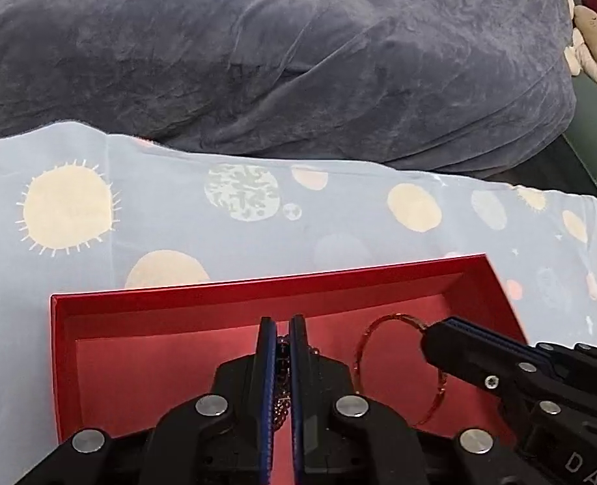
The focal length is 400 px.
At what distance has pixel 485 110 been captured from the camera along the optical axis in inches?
32.73

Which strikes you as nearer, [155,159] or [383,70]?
[155,159]

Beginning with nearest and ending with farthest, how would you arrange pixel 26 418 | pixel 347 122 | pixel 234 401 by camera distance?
pixel 234 401, pixel 26 418, pixel 347 122

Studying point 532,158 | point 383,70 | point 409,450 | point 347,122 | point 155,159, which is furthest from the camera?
point 532,158

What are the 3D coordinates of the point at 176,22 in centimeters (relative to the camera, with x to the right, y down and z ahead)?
(-18.9, -34.3, 53.9)

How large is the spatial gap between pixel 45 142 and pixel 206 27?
42.7cm

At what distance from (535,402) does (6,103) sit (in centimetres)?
74.7

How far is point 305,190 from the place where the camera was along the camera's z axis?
28.6 cm

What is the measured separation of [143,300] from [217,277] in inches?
2.66

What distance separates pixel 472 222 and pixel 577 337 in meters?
0.15

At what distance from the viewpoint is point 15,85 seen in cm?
49.6

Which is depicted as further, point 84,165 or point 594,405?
point 84,165

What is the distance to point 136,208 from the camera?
23.3 centimetres

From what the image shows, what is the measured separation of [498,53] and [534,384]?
0.96 metres

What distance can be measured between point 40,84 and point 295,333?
641 millimetres

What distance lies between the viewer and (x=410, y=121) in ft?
2.64

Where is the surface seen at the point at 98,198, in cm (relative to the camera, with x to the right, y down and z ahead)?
(-12.4, -2.7, 22.6)

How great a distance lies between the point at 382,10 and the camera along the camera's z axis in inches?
28.11

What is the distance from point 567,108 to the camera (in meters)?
0.93

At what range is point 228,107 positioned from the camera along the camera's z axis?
697mm

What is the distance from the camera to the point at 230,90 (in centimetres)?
65.8

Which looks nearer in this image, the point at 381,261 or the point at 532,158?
the point at 381,261

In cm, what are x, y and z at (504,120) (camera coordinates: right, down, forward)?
(52.4, -29.9, 88.2)
